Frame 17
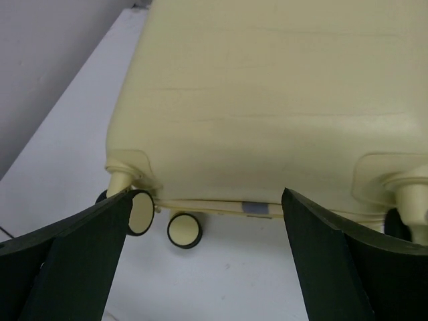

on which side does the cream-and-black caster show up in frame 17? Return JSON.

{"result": "left"}

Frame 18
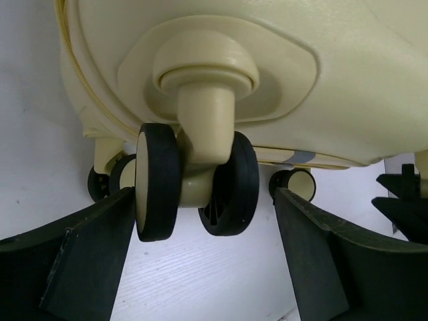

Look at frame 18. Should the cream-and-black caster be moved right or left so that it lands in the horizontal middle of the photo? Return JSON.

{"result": "left"}

